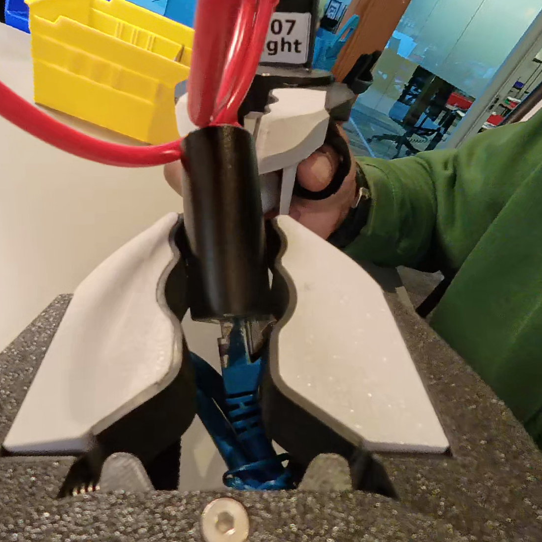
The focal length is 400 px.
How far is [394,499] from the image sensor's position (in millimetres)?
60

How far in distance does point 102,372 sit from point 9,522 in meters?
0.026

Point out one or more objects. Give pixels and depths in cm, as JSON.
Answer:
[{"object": "yellow bin", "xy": [108, 66], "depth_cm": 39.1}, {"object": "switch", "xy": [226, 221], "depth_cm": 10.2}]

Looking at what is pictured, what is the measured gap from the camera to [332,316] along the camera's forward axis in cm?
9.0

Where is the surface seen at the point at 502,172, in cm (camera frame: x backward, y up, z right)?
(-37.2, 8.7, 19.7)

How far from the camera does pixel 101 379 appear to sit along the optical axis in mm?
70

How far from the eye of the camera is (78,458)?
0.196 feet

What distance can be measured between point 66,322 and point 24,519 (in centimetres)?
4.1

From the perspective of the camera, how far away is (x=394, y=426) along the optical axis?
69 millimetres

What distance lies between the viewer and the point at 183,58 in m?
0.572

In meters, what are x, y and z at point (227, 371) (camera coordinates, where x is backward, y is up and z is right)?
(-0.114, -0.029, -0.014)

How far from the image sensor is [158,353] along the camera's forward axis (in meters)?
0.077

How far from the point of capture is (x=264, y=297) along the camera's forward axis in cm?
10.4
